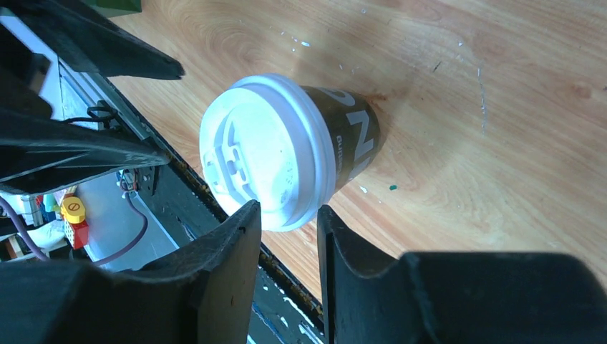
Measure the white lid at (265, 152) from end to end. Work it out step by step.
Actual span: about 7.9 cm
Edges: (230, 88), (305, 223)
Span in pixels = sqrt((305 - 230)^2 + (223 - 88)^2) = 154 px
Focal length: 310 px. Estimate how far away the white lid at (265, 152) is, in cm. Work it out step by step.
Distance = focal length * actual span / span in pixels = 310 * 7.9 / 154 = 15.9 cm
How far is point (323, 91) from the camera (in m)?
0.186
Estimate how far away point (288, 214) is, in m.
0.153
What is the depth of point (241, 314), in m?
0.104
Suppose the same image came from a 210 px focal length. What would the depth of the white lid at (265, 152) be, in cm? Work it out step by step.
Distance = focal length * actual span / span in pixels = 210 * 7.9 / 154 = 10.8 cm
